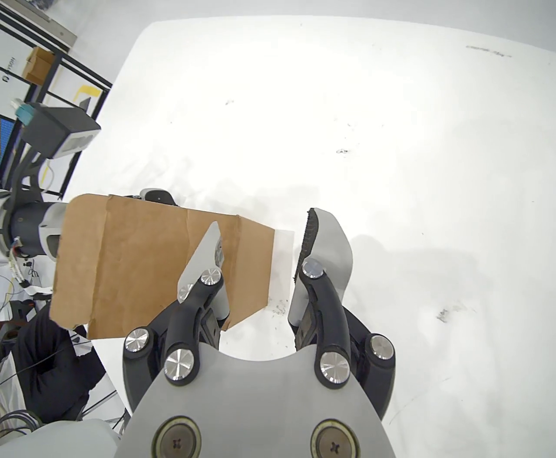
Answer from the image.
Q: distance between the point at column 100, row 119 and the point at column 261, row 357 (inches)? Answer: 23.3
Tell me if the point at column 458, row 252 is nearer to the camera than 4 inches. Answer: No.
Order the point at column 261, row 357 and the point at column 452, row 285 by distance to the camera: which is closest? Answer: point at column 452, row 285
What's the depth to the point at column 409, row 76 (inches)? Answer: 7.0
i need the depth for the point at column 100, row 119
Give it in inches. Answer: 18.6
